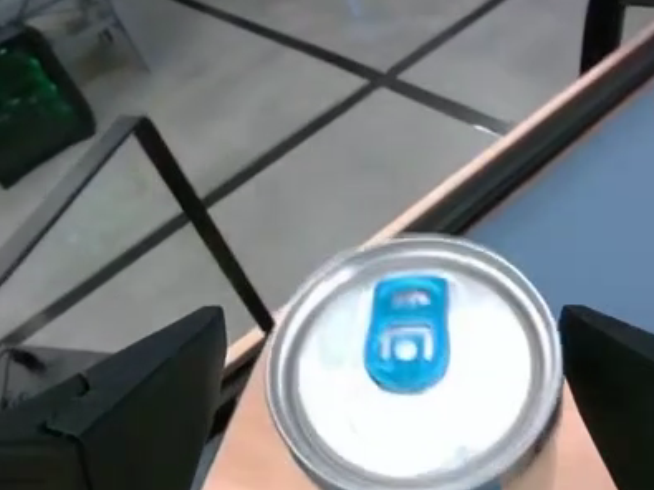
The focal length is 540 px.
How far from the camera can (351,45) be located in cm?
225.0

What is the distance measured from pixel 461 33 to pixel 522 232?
1974 mm

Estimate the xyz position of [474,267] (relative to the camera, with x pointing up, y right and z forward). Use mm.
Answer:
(-5, 30, 109)

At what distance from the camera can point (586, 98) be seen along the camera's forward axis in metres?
0.410

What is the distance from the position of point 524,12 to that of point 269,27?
3.955 feet

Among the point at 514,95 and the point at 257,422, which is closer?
the point at 257,422

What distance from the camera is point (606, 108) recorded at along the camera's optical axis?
40.6 centimetres

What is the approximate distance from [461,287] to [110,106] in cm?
267.9

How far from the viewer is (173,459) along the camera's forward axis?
8.4 cm

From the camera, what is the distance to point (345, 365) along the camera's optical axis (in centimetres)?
10.6

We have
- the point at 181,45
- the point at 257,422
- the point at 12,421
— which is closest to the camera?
the point at 12,421

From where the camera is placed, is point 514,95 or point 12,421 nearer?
point 12,421

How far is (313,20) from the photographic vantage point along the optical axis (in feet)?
8.270

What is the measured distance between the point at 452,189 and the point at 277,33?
7.830 feet

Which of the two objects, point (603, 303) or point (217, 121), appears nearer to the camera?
point (603, 303)

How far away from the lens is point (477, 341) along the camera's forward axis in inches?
3.93

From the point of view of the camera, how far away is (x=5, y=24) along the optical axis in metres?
2.378

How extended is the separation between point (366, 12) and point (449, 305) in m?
2.583

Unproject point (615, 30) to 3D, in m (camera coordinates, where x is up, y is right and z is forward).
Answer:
(0.197, 0.265, 0.477)

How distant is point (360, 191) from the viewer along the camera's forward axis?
1598 millimetres

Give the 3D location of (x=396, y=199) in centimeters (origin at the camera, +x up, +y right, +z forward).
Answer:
(13.1, 20.0, 153.1)

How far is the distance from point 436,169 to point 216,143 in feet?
2.842

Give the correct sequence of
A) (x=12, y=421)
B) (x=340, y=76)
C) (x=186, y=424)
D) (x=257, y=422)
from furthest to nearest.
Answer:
1. (x=340, y=76)
2. (x=257, y=422)
3. (x=186, y=424)
4. (x=12, y=421)
